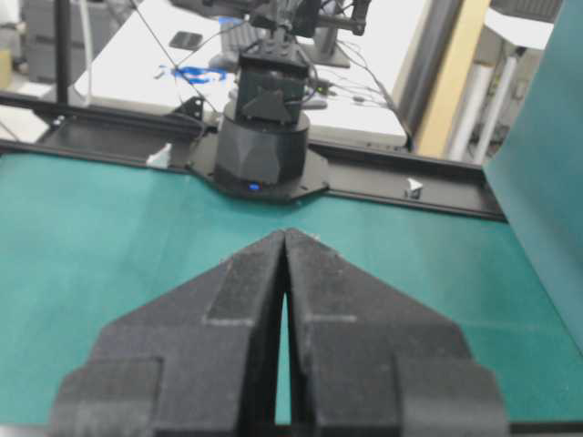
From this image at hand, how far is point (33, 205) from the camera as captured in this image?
656mm

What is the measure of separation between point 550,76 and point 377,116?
396 millimetres

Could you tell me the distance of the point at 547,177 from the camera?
74.2cm

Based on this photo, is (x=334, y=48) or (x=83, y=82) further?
(x=334, y=48)

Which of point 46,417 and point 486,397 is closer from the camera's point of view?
point 486,397

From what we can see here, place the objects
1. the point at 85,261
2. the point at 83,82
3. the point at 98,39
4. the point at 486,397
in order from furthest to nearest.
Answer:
1. the point at 98,39
2. the point at 83,82
3. the point at 85,261
4. the point at 486,397

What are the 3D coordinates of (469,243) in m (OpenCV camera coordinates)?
(0.233, 0.020, 0.760)

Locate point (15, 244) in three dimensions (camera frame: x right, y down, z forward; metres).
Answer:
(-0.272, 0.017, 0.593)

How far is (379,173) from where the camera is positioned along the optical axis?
2.875ft

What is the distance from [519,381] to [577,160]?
279 mm

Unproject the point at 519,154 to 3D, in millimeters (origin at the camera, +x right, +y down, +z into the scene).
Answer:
(324, -103, 828)

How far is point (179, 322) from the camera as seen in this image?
0.298 feet

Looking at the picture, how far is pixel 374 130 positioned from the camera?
1.07 meters

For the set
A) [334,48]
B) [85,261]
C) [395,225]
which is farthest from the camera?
[334,48]

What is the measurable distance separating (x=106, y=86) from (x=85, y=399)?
3.318 feet

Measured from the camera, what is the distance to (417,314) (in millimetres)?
92

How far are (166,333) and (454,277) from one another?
63.9cm

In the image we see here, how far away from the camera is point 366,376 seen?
0.08 metres

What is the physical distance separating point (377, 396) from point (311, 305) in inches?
0.94

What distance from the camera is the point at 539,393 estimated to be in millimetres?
549

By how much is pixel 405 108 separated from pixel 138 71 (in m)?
1.18

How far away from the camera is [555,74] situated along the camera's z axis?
766 mm

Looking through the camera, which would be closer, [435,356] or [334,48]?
[435,356]
